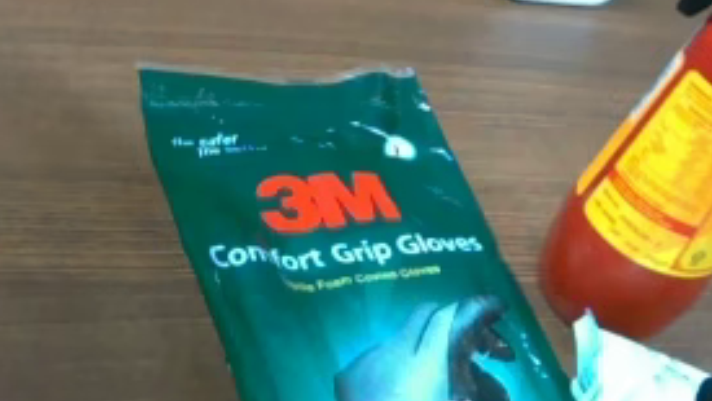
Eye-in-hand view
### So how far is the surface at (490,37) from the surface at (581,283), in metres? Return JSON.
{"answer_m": 0.216}

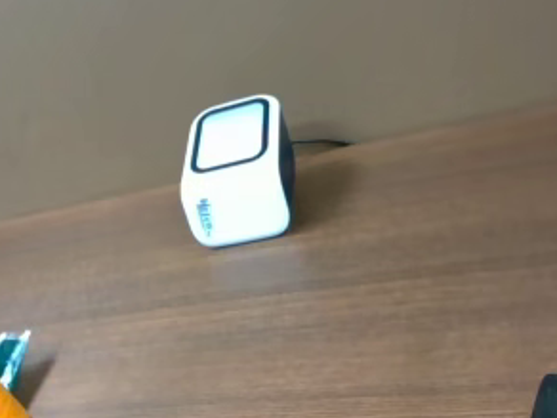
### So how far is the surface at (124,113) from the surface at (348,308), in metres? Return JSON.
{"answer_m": 0.367}

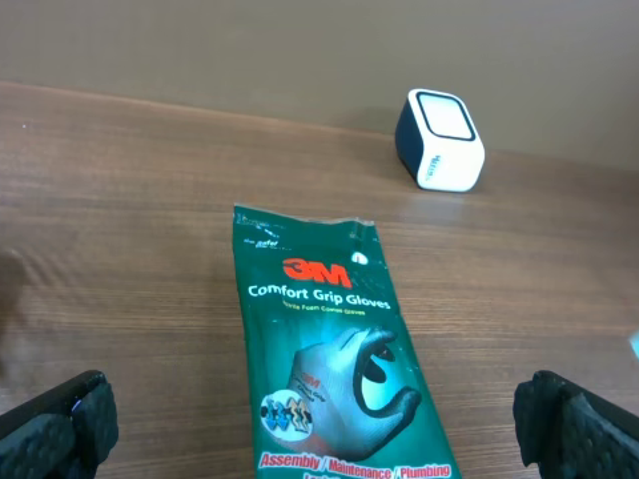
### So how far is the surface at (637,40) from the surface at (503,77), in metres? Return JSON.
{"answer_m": 0.209}

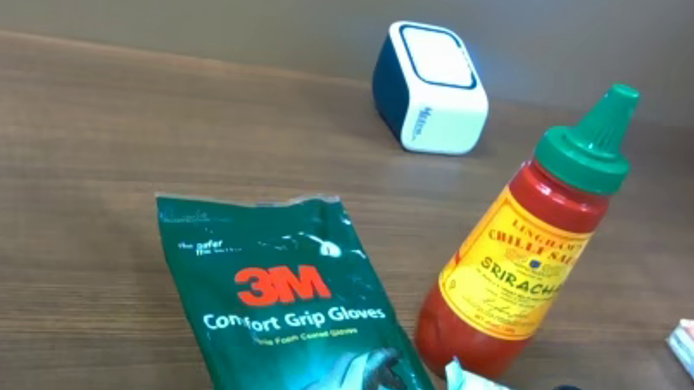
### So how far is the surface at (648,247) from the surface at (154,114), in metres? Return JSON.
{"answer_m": 0.467}

